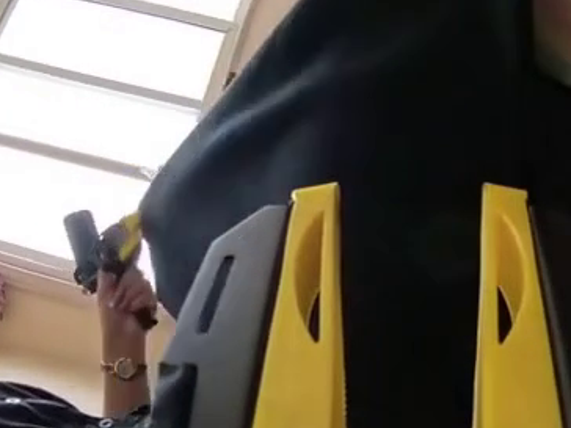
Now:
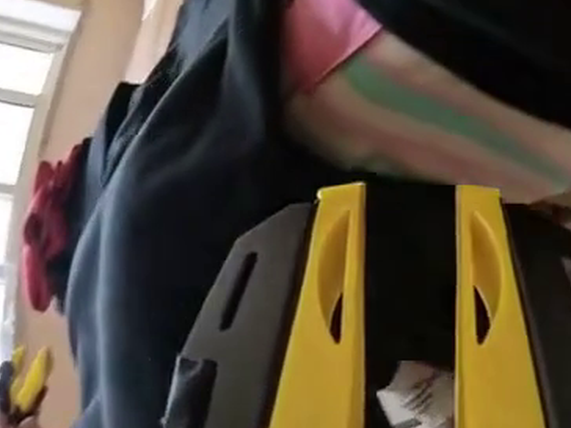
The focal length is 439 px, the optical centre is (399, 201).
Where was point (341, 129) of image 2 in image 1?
[570, 31]
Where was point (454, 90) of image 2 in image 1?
out of view
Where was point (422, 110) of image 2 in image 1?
out of view
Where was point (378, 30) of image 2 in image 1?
out of view
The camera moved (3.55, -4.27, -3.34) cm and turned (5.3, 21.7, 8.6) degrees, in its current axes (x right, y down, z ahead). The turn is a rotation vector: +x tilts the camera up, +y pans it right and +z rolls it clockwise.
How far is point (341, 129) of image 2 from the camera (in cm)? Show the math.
In image 1: (570, 31)
Lens distortion: too large to triangulate
Depth ≈ 34.6 cm
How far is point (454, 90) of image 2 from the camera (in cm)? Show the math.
In image 1: out of view, so can't triangulate
Depth ≈ 28.6 cm
